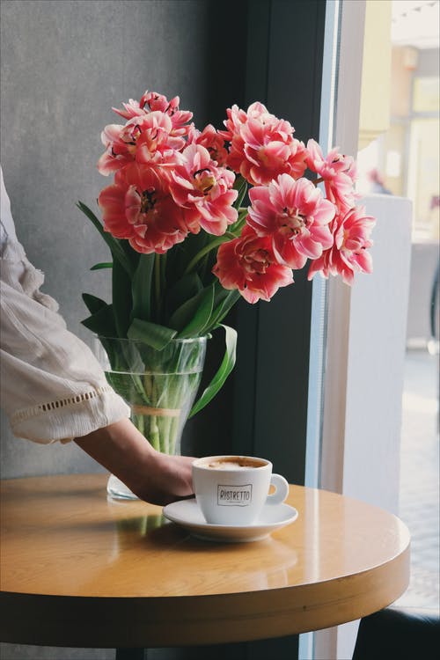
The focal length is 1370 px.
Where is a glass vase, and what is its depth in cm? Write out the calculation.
Location: (153, 389)
Edge pixels: (135, 498), (157, 350)
Span in the image = √((157 − 135)² + (498 − 350)²) = 150 px
True span ≈ 18.6 cm
Depth = focal length × true span / span in the image = 1370 × 18.6 / 150 = 169.9 cm
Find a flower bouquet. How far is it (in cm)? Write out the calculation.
Location: (208, 242)
Edge pixels: (121, 392), (276, 118)
Span in the image = √((276 − 121)² + (392 − 118)²) = 315 px
True span ≈ 37.9 cm
Depth = focal length × true span / span in the image = 1370 × 37.9 / 315 = 164.8 cm
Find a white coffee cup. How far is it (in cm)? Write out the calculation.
Location: (236, 487)
Edge pixels: (194, 487), (288, 488)
Span in the image = √((288 − 194)² + (488 − 487)²) = 94 px
True span ≈ 10.6 cm
Depth = focal length × true span / span in the image = 1370 × 10.6 / 94 = 154.5 cm
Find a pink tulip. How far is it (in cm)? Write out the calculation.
Location: (143, 210)
Edge pixels: (114, 182), (180, 242)
Span in the image = √((180 − 114)² + (242 − 182)²) = 89 px
True span ≈ 10.4 cm
Depth = focal length × true span / span in the image = 1370 × 10.4 / 89 = 160.1 cm
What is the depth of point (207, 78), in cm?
222.8
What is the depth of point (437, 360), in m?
2.021
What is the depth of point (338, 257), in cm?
164.8
